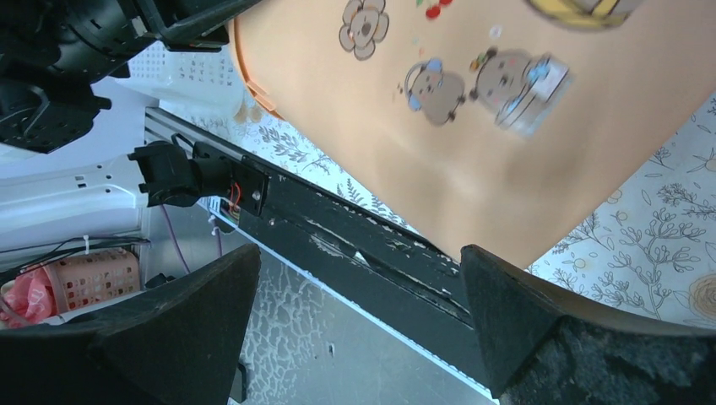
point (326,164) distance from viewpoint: 49.7 cm
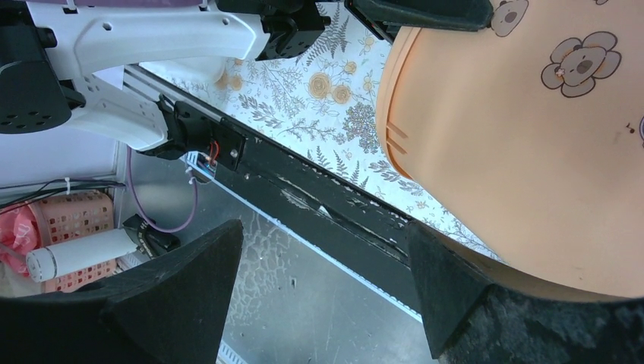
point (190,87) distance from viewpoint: 65.2 cm
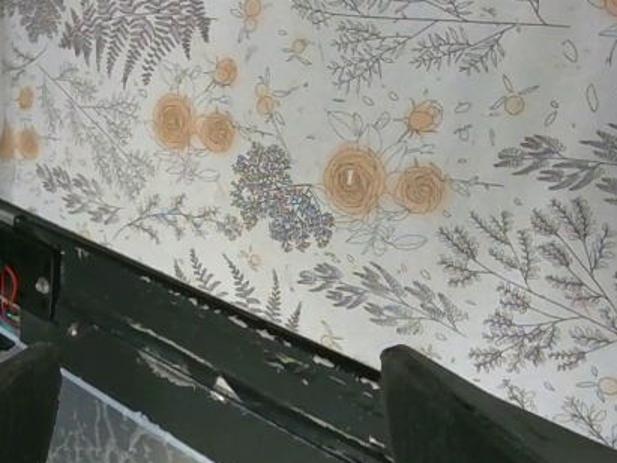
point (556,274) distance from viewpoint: 34.8 cm
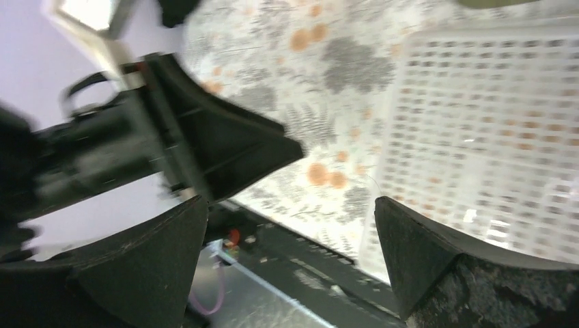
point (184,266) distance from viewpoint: 11.9 cm
